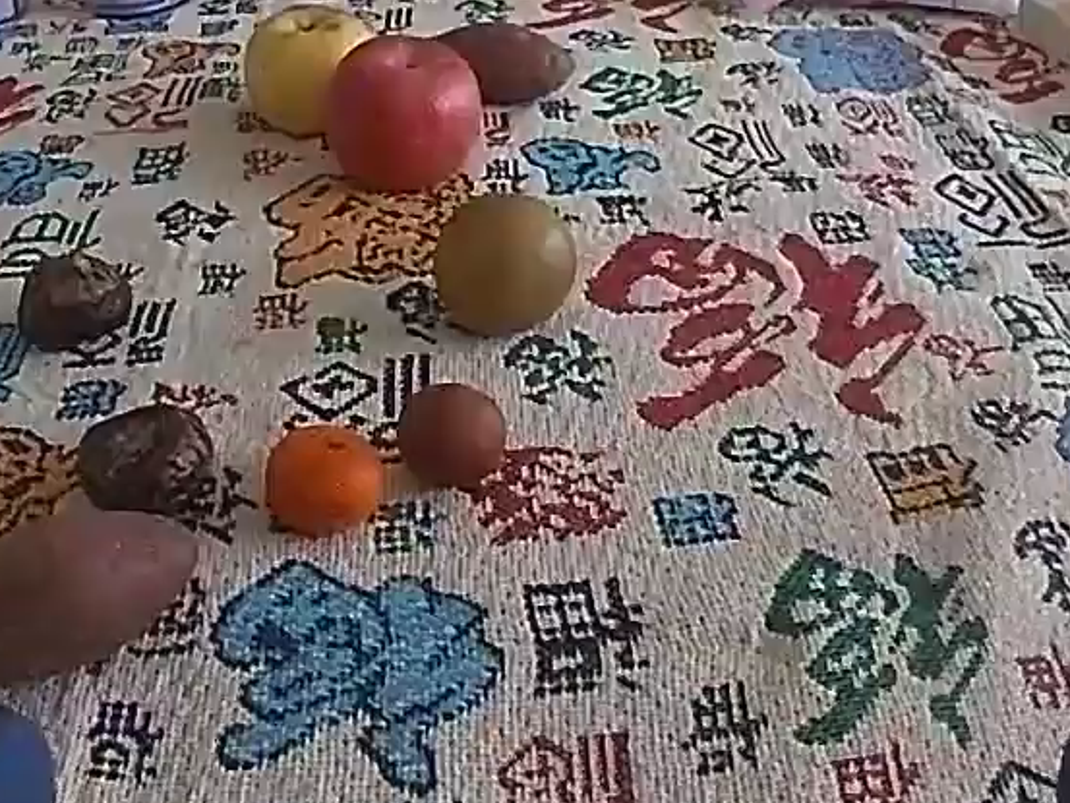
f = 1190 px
> How wide does the hand have to open to take the red apple at pixel (x=407, y=122), in inches?
Best guess: 2.6 inches.
> please estimate depth for the large yellow apple at pixel (x=298, y=45)
(Unit: inches)
Somewhere near 20.4 inches.
> How far are the red apple at pixel (x=407, y=122) and the large yellow apple at pixel (x=298, y=45) from each other, in inches?
Just about 3.5 inches.
